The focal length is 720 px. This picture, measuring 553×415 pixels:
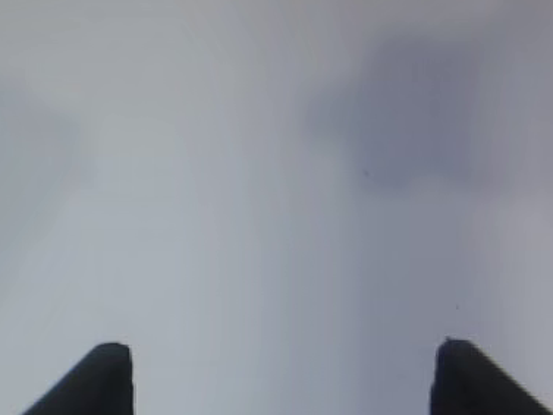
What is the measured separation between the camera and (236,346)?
0.992ft

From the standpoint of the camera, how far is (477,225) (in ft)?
1.022

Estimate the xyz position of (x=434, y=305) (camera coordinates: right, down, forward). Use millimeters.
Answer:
(67, 42, 309)

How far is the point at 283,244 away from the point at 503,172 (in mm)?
100

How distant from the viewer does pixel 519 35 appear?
0.316 metres

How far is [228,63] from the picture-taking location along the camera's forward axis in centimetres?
30.7

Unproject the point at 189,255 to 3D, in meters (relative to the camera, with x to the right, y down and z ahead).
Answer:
(-0.036, 0.020, 0.303)

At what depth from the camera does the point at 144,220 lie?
30.2 centimetres

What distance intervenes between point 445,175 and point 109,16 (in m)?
0.158

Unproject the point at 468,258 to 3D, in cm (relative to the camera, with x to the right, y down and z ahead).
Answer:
(8.2, 2.2, 31.1)

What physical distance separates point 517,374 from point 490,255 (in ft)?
0.169

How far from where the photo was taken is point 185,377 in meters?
0.300

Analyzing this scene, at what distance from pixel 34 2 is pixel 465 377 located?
262 millimetres

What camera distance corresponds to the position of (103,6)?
1.000ft

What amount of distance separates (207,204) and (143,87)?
5.7cm

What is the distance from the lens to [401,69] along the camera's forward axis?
0.312 m

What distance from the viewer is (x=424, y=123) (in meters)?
0.312

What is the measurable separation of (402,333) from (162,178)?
121mm
